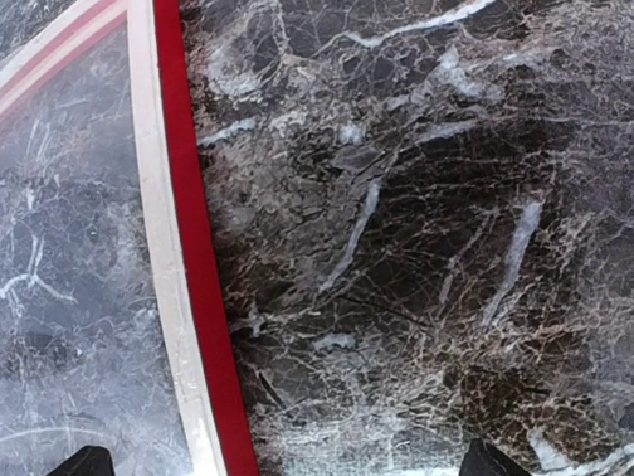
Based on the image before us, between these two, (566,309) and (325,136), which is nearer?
(566,309)

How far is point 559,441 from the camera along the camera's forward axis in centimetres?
11.5

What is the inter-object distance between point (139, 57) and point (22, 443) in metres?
0.26

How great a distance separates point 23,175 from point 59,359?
0.385 feet

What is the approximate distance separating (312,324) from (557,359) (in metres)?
0.08

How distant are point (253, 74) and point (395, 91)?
58mm

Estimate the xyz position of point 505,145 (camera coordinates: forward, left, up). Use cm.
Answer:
(12.8, -6.1, 3.0)

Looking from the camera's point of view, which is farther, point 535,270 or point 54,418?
point 54,418

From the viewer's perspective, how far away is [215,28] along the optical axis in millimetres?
173

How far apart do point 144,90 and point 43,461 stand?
0.23 meters

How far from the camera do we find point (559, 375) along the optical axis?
118 millimetres

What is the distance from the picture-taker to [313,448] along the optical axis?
14.6 centimetres

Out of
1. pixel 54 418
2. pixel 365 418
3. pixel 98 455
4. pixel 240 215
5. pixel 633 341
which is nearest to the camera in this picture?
pixel 98 455

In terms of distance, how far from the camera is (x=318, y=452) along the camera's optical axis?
145 mm

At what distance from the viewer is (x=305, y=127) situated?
0.507 ft

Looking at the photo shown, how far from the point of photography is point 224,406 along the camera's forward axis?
14.5cm

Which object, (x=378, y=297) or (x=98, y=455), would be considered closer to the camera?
(x=98, y=455)

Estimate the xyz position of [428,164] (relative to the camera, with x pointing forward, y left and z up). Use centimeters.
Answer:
(13.7, -3.7, 2.4)

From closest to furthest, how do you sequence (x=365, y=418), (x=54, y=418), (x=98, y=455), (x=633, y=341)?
1. (x=98, y=455)
2. (x=633, y=341)
3. (x=365, y=418)
4. (x=54, y=418)

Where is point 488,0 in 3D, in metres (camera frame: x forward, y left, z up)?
(0.131, -0.063, 0.085)

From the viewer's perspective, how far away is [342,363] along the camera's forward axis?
0.14 m

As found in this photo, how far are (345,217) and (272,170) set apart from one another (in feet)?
0.11

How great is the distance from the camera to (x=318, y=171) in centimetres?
15.1
